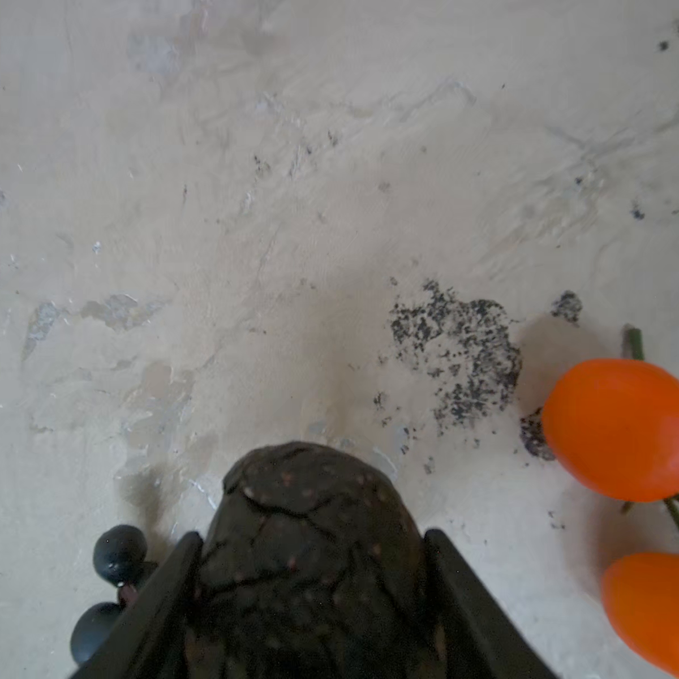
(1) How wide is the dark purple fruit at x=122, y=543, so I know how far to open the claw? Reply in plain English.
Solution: Width-wise, the dark purple fruit at x=122, y=543 comes in at 1.8 centimetres.
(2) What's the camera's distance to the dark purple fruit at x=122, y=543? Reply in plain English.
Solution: Relative to the camera, the dark purple fruit at x=122, y=543 sits at a depth of 13.9 centimetres.
